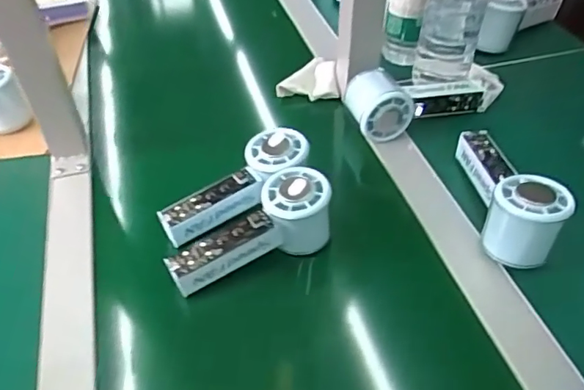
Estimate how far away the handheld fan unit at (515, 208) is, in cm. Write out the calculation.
Endpoints: (459, 136), (572, 215)
True size ≈ 12.1 cm
Size in the image = √((572 − 459)² + (215 − 136)²) = 138 px
Focal length ≈ 510 px
Distance from the camera = focal length × true size / size in the image = 510 × 12.1 / 138 = 44.7 cm
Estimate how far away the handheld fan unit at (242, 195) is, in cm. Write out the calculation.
Endpoints: (168, 238), (302, 134)
True size ≈ 15.5 cm
Size in the image = √((302 − 168)² + (238 − 134)²) = 170 px
Distance from the camera = focal length × true size / size in the image = 510 × 15.5 / 170 = 46.5 cm
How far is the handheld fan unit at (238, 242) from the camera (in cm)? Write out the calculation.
Endpoints: (164, 259), (330, 203)
True size ≈ 14.9 cm
Size in the image = √((330 − 164)² + (259 − 203)²) = 175 px
Distance from the camera = focal length × true size / size in the image = 510 × 14.9 / 175 = 43.4 cm
